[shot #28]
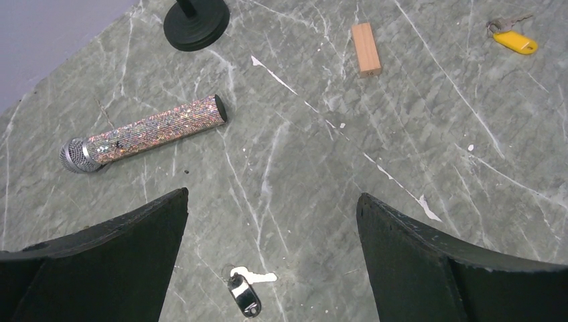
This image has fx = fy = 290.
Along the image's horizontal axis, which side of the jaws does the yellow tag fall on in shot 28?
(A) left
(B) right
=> B
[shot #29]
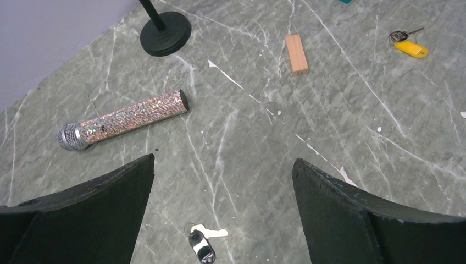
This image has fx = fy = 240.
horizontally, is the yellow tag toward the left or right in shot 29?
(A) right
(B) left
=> A
